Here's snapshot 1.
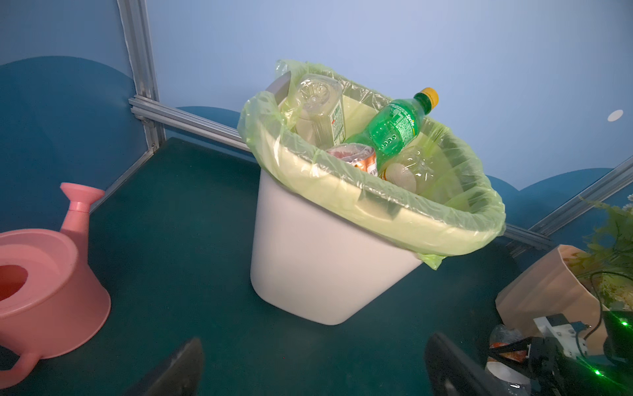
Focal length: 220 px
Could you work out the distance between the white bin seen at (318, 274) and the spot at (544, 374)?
37.6 cm.
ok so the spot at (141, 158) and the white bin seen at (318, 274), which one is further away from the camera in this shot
The spot at (141, 158).
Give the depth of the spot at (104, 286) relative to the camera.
32.5 cm.
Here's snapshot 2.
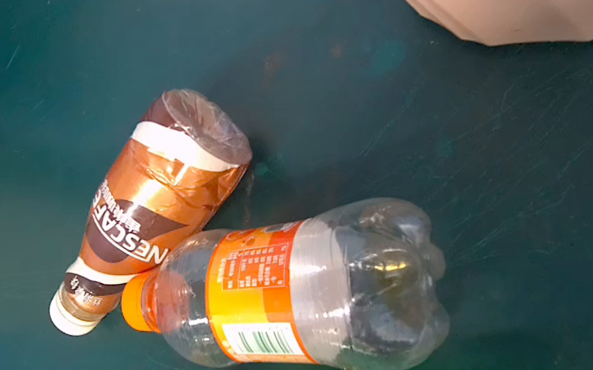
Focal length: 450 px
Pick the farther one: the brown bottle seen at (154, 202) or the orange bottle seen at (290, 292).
The brown bottle.
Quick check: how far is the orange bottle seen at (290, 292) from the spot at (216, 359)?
5.7 cm.
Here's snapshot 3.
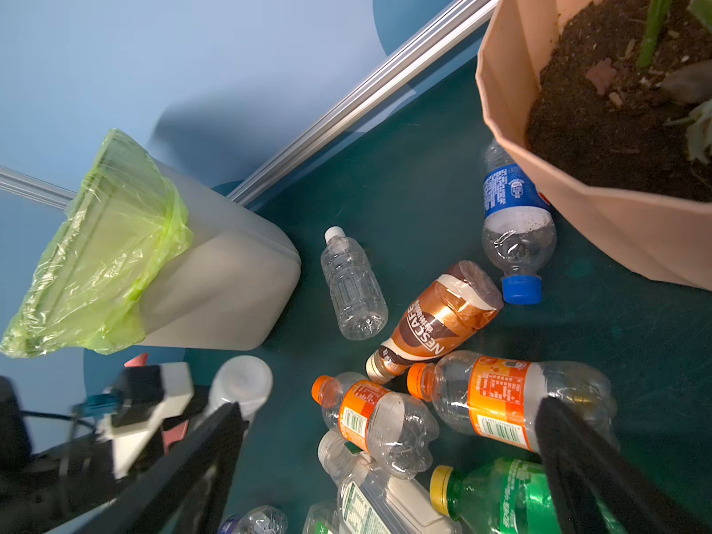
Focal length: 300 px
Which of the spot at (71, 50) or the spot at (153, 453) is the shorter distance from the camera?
The spot at (153, 453).
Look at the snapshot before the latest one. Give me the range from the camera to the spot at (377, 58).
24.1 cm.
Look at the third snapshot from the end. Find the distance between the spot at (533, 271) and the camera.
48.0 cm.
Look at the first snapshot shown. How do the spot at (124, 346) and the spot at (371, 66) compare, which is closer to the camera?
The spot at (124, 346).
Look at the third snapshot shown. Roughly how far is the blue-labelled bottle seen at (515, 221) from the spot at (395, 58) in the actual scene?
27.9 cm.
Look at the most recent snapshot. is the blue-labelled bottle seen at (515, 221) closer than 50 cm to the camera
Yes.
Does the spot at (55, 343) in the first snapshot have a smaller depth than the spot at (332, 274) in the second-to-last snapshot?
No.
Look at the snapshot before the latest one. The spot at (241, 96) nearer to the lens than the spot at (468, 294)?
No.
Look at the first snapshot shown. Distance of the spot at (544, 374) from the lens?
32.9 cm.
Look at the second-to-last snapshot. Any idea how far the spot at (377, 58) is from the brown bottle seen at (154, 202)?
13.3 cm.
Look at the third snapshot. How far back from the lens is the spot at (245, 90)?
48.2 cm.
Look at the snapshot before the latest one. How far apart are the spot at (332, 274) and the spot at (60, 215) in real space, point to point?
26.1 cm.
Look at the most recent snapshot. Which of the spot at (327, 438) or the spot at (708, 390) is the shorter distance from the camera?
The spot at (708, 390).
